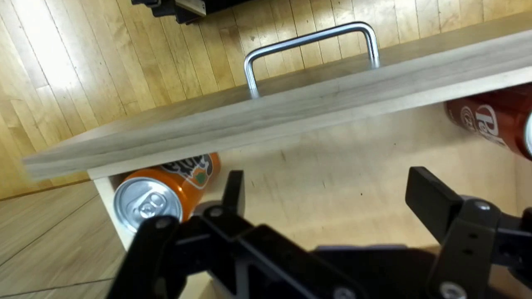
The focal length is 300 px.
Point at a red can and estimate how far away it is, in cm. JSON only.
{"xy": [494, 118], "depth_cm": 20.7}
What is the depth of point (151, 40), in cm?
97.9
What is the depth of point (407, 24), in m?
0.888
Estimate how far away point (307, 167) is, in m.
0.315
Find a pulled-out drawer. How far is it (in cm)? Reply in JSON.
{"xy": [333, 162], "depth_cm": 31.0}
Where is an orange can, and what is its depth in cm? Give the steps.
Pixel: (172, 187)
Opposite edges: (114, 206), (207, 184)
Apparent size = √((207 - 114)² + (206 - 184)²) = 96 px
Physical size ≈ 7.4 cm
Depth = focal length × physical size / apparent size = 300 × 7.4 / 96 = 23.1 cm
